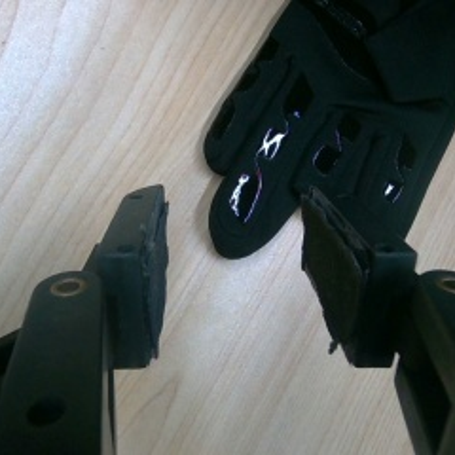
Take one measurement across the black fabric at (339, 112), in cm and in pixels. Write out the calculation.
Physical span ≈ 9.6 cm
Opposite edges: (249, 67), (439, 163)
Span in pixels = √((439 - 249)² + (163 - 67)²) = 213 px
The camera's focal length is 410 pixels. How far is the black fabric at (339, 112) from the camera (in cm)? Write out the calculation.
Distance = focal length · physical span / span in pixels = 410 · 9.6 / 213 = 18.5 cm
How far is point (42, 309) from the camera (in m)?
0.07
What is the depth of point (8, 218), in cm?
14.8
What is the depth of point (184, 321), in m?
0.16
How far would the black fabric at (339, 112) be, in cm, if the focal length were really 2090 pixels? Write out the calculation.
Distance = focal length · physical span / span in pixels = 2090 · 9.6 / 213 = 94.2 cm
